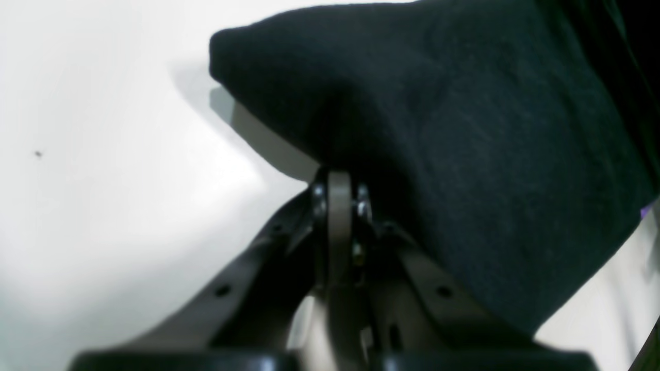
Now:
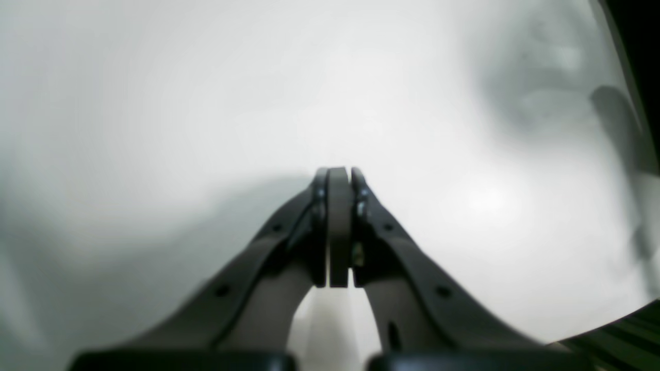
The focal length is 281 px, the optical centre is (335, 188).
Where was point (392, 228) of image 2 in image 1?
on the gripper
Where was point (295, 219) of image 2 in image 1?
on the gripper
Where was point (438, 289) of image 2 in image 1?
on the gripper
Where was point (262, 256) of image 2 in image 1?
on the gripper
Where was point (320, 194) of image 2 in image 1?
on the gripper
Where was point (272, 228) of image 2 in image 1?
on the gripper
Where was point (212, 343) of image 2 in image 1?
on the gripper
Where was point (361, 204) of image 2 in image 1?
on the gripper
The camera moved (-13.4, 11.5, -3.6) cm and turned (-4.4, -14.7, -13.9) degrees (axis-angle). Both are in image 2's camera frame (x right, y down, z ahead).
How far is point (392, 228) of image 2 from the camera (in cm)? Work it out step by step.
Match in image 1: it moves with the camera, so can't triangulate
Depth ≈ 8.7 cm
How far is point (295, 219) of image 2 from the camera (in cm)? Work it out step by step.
Match in image 1: it moves with the camera, so can't triangulate
Depth ≈ 9.0 cm
